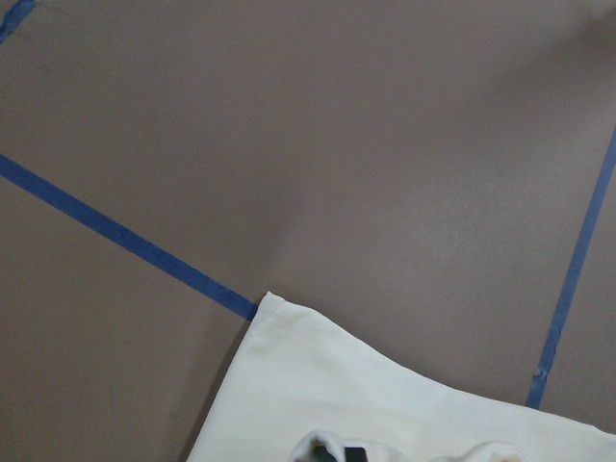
**Question:** How far from the camera would you say pixel (258, 367) is? No need to be exact.
**Answer:** around 249 millimetres

**Question:** Which is farther from the spot the photo was taken from, pixel (443, 164) or pixel (217, 313)?
**Answer:** pixel (443, 164)

**Question:** Estimate the distance between the camera and pixel (269, 117). No need to be exact.
**Answer:** around 285 millimetres

**Question:** the depth at pixel (63, 309)? No need to be exact.
**Answer:** around 234 millimetres

**Question:** Can you estimate how far pixel (258, 367) is from pixel (232, 174)? No need to be exact.
**Answer:** around 114 millimetres

**Question:** What's the distance to pixel (404, 141) from the camera position? No need to be exact.
**Answer:** around 306 millimetres

**Question:** From the camera, how far is pixel (232, 174)? No need to be exact.
**Answer:** around 272 millimetres

